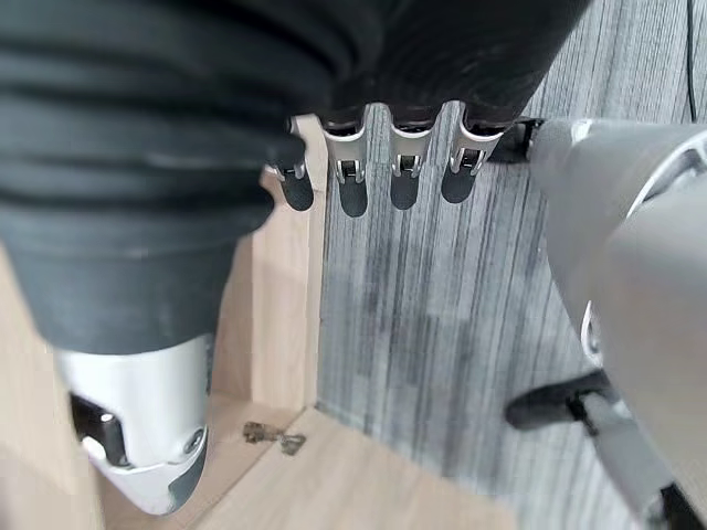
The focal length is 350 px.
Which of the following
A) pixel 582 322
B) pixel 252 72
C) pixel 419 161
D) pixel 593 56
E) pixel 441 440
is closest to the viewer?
pixel 252 72

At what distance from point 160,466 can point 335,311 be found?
60.2 centimetres

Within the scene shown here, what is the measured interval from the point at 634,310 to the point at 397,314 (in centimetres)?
48.9

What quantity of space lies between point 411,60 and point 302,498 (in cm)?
49.9

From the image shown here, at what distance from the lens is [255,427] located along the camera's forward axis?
1.766 ft

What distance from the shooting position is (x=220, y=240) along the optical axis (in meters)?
0.060

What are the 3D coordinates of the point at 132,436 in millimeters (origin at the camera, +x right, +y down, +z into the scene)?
(-40, 30, 67)

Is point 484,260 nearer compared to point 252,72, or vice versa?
point 252,72

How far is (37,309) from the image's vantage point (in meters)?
0.055

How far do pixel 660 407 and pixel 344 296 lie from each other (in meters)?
0.537

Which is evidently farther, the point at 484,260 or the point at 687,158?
the point at 484,260

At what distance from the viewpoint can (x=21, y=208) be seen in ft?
0.150

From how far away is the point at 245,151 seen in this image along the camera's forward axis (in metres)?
0.057

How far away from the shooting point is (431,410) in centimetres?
66.2

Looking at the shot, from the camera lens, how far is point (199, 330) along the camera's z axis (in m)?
0.068

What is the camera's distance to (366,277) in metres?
0.653

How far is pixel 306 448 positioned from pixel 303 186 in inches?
18.85

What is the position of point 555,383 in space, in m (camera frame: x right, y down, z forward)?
(0.375, 0.175, 0.600)

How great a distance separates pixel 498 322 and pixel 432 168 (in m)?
0.292

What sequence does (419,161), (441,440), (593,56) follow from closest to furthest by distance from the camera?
(419,161) < (593,56) < (441,440)

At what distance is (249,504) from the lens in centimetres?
41.1

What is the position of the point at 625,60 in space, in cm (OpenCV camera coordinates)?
(42.5, -32.8, 50.4)

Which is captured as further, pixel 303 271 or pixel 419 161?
pixel 303 271
